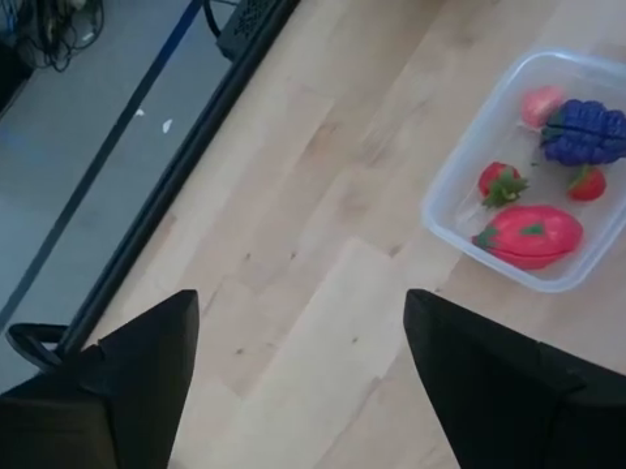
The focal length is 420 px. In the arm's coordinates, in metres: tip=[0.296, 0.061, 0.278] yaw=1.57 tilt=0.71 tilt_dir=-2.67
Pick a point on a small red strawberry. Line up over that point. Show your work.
Small red strawberry: at (586, 188)
Spot straight below the gripper: (400, 340)
Error right in the picture ≈ 0.150 m
Error up in the picture ≈ 0.110 m
Picture right, in the arm's axes = (cos(yaw), sin(yaw)) = (cos(1.57), sin(1.57)) = (0.001, 1.000)
Picture up, in the arm's axes = (-sin(yaw), cos(yaw)) = (-1.000, 0.001)
Move = error right × picture right + error up × picture up = 0.150 × (0.001, 1.000) + 0.110 × (-1.000, 0.001) = (-0.110, 0.150) m
Goal = tip + move = (0.296, 0.061) + (-0.110, 0.150) = (0.186, 0.211) m
Length of the move = √((-0.110)² + 0.150²) = 0.186 m
Lined up before the move (within 0.02 m)? 0.186 ≥ 0.02, so no
